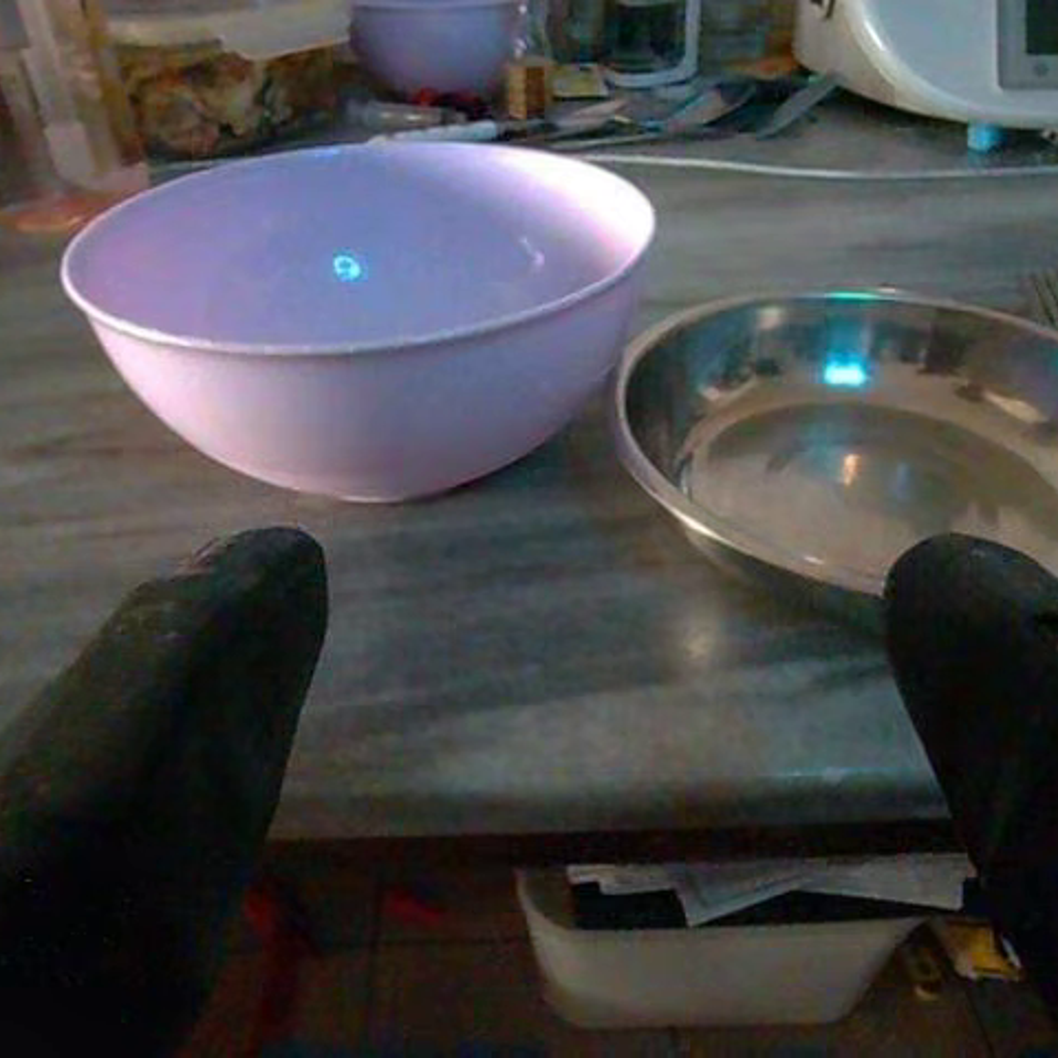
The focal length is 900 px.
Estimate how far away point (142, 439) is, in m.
0.273
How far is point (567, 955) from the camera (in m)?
0.718
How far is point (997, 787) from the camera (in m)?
0.079
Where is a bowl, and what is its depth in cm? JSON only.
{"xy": [358, 307], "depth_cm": 28.2}
